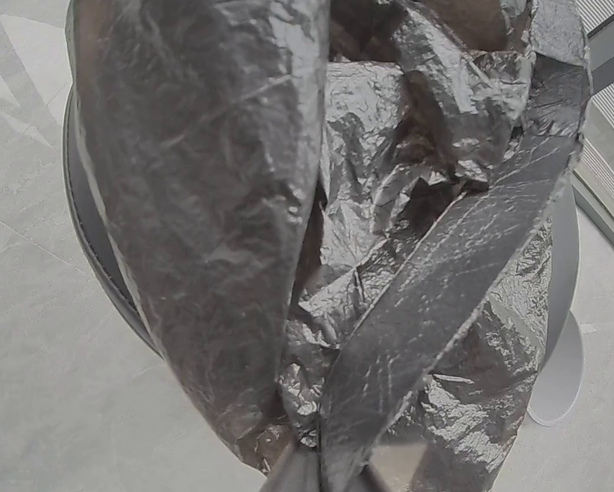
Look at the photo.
**Question:** Could you work out the distance between the point at (65,431) and the point at (154,449)? Give it in cm. Answer in a sentence.
**Answer:** The point at (65,431) and the point at (154,449) are 15.8 cm apart.

**Question:** Distance of the point at (178,436) from the lens? Give it in cm. Answer in a sentence.
**Answer:** In camera coordinates, the point at (178,436) has a depth of 42.7 cm.

**Question:** What distance separates the point at (602,256) from the point at (174,402)? Give it in cm. Answer in a sentence.
**Answer:** The point at (174,402) lies at a distance from the point at (602,256) of about 150.5 cm.

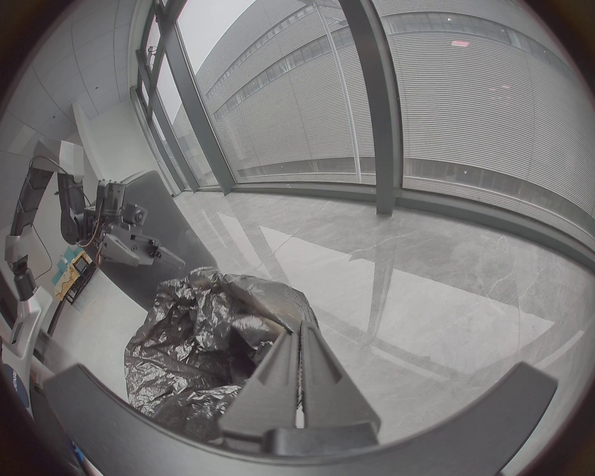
**Question:** Could you work out the distance between the point at (361,319) and the point at (231,217)? Give it in cm. Answer in a sentence.
**Answer:** The point at (361,319) and the point at (231,217) are 95.7 cm apart.

**Question:** Distance of the point at (392,281) from the lens? Give it in cm. Answer in a sentence.
**Answer:** In camera coordinates, the point at (392,281) has a depth of 37.0 cm.

**Question:** What distance separates the point at (312,289) from the point at (288,254)? Give it in cm. Answer in a sentence.
**Answer:** The point at (288,254) lies at a distance from the point at (312,289) of about 18.0 cm.

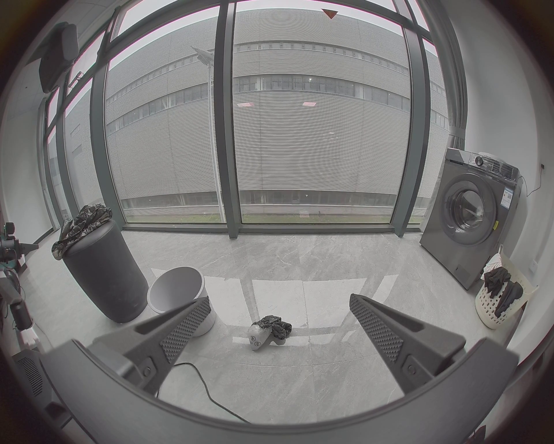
**Question:** Could you work out the distance between the point at (372,160) and the point at (277,90)? Give it in cm. Answer in a sentence.
**Answer:** The point at (372,160) and the point at (277,90) are 84.3 cm apart.

**Question:** Distance of the point at (310,237) from the lens? Give it in cm. Answer in a sentence.
**Answer:** In camera coordinates, the point at (310,237) has a depth of 114.8 cm.

**Question:** What distance separates the point at (383,134) from the point at (310,237)? Give it in cm. Answer in a sentence.
**Answer:** The point at (310,237) lies at a distance from the point at (383,134) of about 98.3 cm.

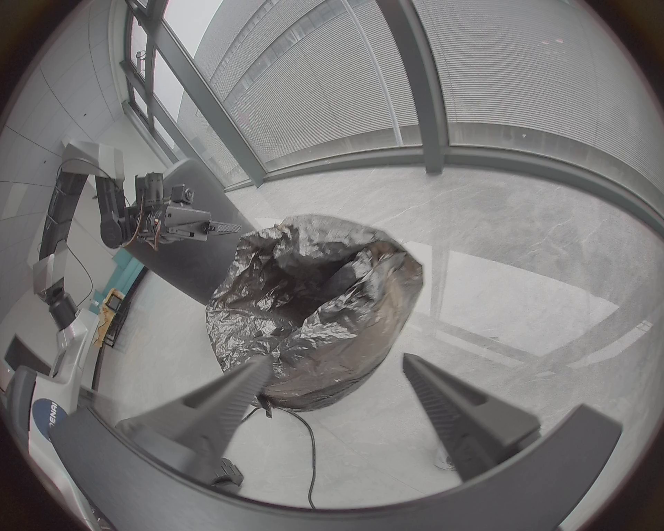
**Question:** Could you work out the distance between the point at (307,146) and the point at (244,111)? Give it in cm. Answer in a sentence.
**Answer:** The point at (307,146) and the point at (244,111) are 61.2 cm apart.

**Question:** Distance of the point at (224,256) from the lens? Give it in cm. Answer in a sentence.
**Answer:** In camera coordinates, the point at (224,256) has a depth of 43.5 cm.

**Question:** What distance separates the point at (377,377) from the point at (224,256)? Give it in cm. Answer in a sentence.
**Answer:** The point at (224,256) lies at a distance from the point at (377,377) of about 46.0 cm.

